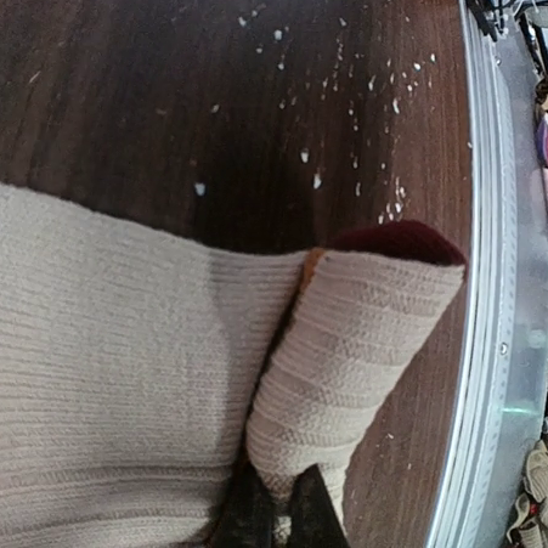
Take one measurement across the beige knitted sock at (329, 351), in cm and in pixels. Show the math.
True span: about 2.6 cm
Endpoints: (287, 329), (394, 385)
Apparent span = sqrt((394 - 287)^2 + (385 - 329)^2) = 121 px
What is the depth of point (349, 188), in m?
0.141
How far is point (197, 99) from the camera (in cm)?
9.4
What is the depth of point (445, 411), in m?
0.211
